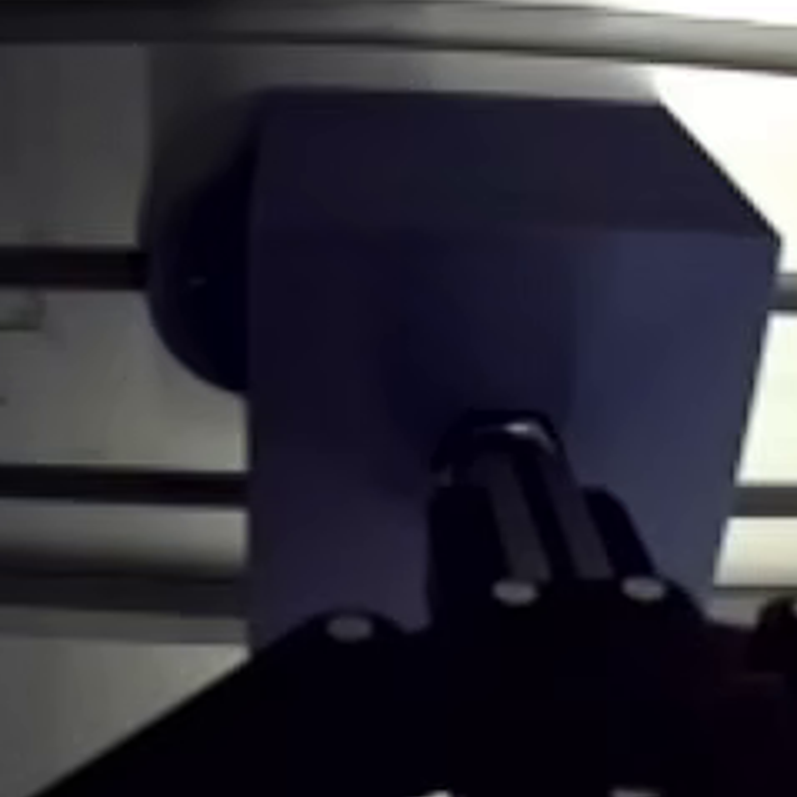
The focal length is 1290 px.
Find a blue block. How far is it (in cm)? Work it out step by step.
Location: (508, 241)
Edges: (251, 368), (755, 368)
Apparent size = 755 - 251 = 504 px
True size: about 7.2 cm
Distance = focal length * true size / apparent size = 1290 * 7.2 / 504 = 18.4 cm
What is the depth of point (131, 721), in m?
0.291
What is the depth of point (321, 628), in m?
0.130
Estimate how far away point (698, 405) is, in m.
0.179
